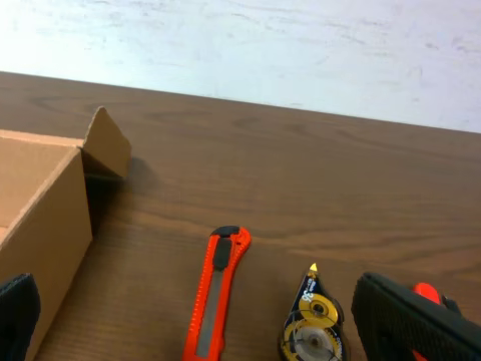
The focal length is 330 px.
Input: For alignment with the correction tape dispenser @ (312, 320), how should the TCP move across and up or down in its own frame? [m] Answer in JSON. Use signs: + is left and down.
Output: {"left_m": -0.087, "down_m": 0.122}
Input: How far in the gripper's pointing direction does the correction tape dispenser @ (312, 320) lie beyond the fingertips? [m] Answer in JSON.
Output: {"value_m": 0.102}
Input: Does the TCP fall short of the orange utility knife @ (215, 295) after 0.06m along its heading? Answer in JSON.
Output: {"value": true}
Input: Which way, and how far, should the hand shift sideways to be centered on the orange utility knife @ (215, 295)? [m] Answer in JSON. Positive means left.
Output: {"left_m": -0.017}
